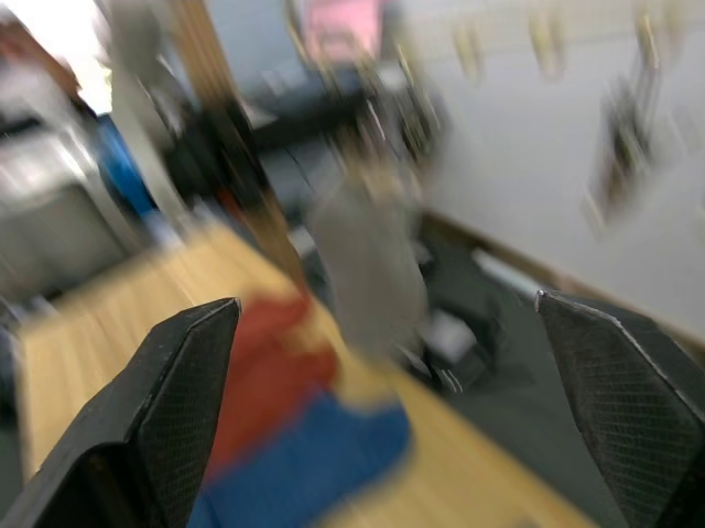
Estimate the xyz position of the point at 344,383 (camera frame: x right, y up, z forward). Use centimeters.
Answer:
(-0.8, -10.1, 35.9)

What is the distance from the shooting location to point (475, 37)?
100.8 centimetres

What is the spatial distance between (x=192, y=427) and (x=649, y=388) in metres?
0.074

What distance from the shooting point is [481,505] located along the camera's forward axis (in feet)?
0.870

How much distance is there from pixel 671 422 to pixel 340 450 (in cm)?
27.9

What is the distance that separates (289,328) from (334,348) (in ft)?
0.181

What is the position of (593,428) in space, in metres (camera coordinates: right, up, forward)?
(0.046, -0.032, 0.081)

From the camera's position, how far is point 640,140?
2.654 feet

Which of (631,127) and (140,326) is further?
(631,127)

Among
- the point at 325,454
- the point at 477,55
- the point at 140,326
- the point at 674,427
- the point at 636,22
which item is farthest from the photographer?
the point at 477,55

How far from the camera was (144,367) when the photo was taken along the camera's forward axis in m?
0.069

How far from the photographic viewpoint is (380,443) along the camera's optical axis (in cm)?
31.0

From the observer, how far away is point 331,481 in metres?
0.296

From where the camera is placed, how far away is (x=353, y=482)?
0.294 metres

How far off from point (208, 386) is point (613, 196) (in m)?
1.026

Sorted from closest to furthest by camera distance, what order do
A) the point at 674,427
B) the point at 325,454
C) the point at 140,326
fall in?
the point at 674,427
the point at 325,454
the point at 140,326

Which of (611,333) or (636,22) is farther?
(636,22)

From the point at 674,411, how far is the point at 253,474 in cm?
30.4

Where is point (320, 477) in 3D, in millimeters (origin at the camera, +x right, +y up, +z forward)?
(-23, -150, 298)

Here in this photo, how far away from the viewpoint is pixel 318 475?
30.0 cm

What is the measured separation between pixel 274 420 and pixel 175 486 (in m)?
0.291

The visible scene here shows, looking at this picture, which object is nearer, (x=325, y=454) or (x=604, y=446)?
(x=604, y=446)

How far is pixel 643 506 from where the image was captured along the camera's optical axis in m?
0.067
